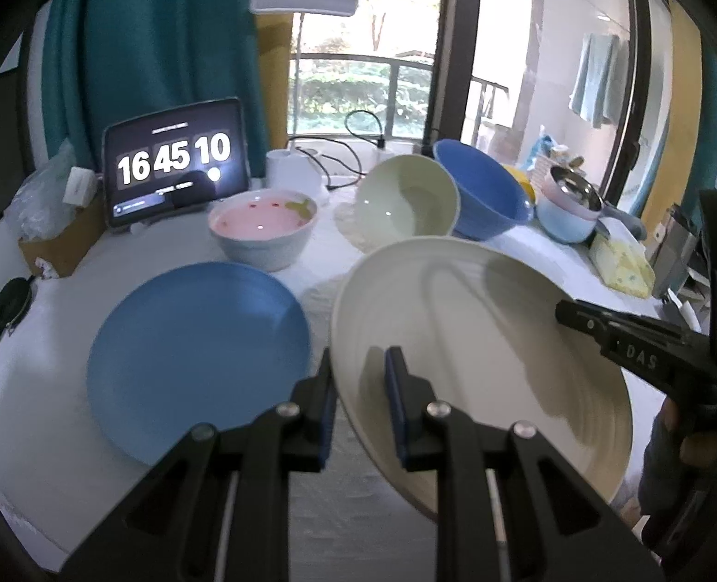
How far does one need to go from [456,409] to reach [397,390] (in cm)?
2.1

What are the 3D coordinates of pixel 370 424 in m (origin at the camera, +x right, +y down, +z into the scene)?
(0.004, 0.051, 0.099)

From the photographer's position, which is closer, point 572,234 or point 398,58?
point 572,234

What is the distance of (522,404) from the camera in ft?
0.43

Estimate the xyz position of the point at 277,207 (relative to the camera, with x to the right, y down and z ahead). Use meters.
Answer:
(-0.098, -0.101, 0.322)

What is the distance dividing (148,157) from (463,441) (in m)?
0.49

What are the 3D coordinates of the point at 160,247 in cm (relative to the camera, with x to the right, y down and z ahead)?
(-26.0, -5.6, 30.2)

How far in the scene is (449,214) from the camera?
0.954ft

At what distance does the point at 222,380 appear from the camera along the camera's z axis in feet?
0.61

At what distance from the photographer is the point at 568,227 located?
359mm

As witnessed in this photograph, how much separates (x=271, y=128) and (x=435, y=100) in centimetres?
38.7

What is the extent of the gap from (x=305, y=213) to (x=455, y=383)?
246 millimetres

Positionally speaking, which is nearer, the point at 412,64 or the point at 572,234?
the point at 572,234

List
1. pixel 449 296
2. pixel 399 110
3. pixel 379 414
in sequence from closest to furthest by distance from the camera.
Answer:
pixel 379 414 → pixel 449 296 → pixel 399 110

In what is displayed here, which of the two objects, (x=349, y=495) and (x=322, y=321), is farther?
(x=322, y=321)

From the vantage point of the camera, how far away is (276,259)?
0.26 metres

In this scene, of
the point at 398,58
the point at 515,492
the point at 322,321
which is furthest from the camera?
the point at 398,58

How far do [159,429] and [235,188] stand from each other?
1.175ft

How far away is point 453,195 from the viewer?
0.915ft

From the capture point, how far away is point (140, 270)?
0.27 metres

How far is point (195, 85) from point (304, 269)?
0.39 meters

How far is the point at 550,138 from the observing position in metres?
0.44

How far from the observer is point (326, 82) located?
5.012 ft
